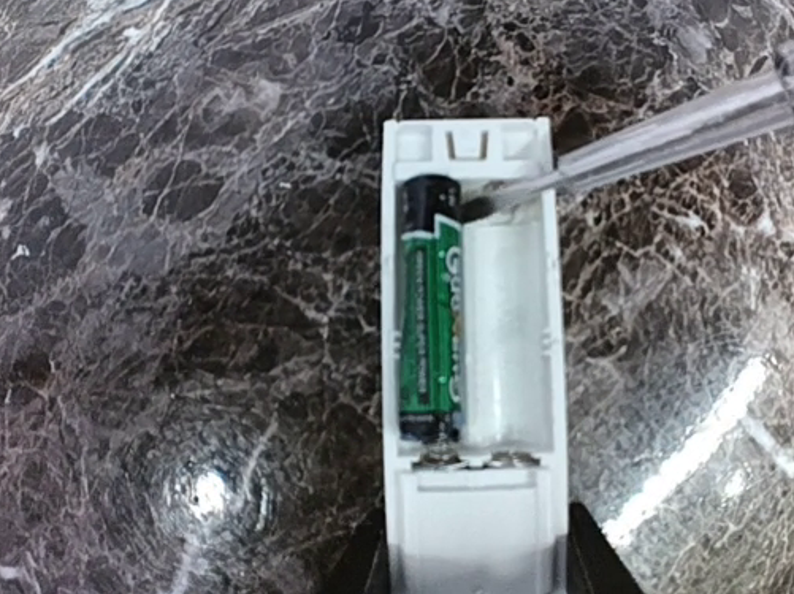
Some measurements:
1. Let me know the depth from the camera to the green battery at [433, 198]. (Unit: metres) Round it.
0.09 m
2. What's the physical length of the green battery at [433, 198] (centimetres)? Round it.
4 cm
